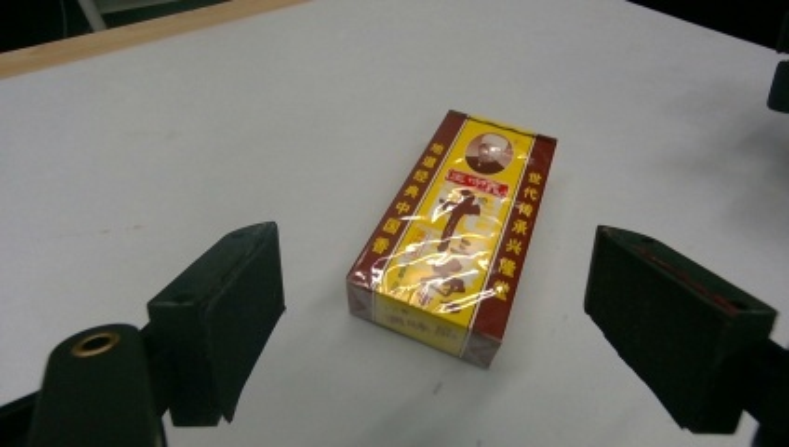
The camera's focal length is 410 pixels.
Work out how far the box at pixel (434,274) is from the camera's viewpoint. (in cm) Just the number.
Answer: 14.8
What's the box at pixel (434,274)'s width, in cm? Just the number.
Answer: 5.8
